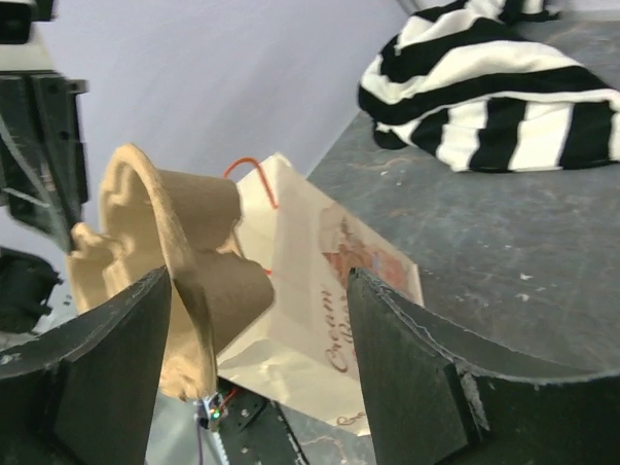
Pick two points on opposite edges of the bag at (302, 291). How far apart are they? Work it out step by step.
True size ≈ 22.2 cm
Endpoints: (261, 393), (338, 205)
Size in the image = sqrt((338 - 261)^2 + (393 - 205)^2) = 203 px
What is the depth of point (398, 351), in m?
0.093
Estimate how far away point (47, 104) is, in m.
0.298
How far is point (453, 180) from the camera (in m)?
0.642
